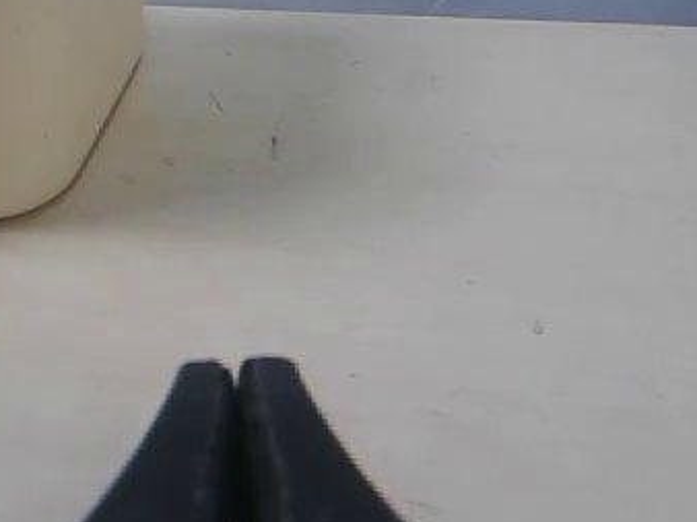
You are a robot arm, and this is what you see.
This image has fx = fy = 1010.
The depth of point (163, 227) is 18.4 in.
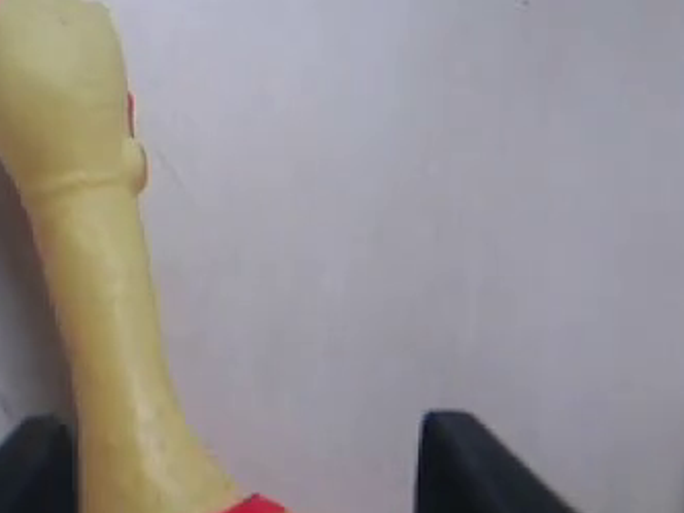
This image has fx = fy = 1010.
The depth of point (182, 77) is 11.4 in.
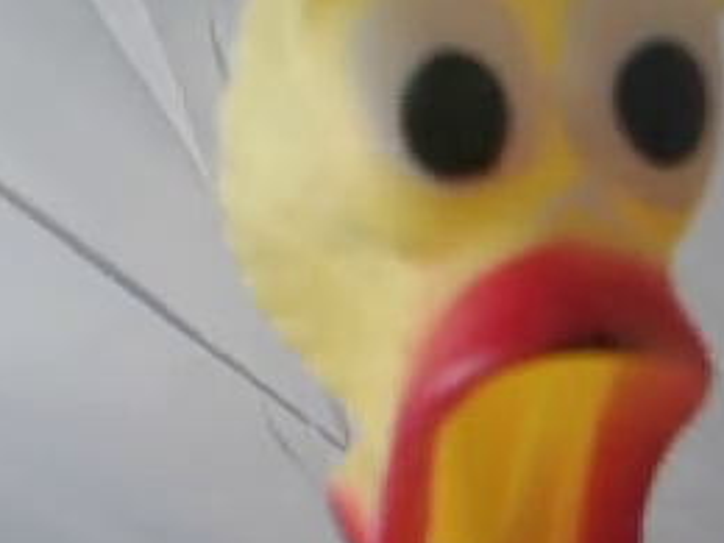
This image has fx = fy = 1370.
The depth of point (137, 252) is 20.0 in.
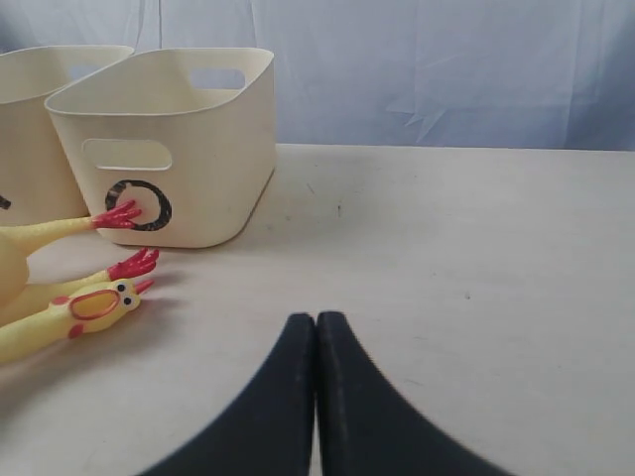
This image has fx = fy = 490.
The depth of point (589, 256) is 17.4 in.
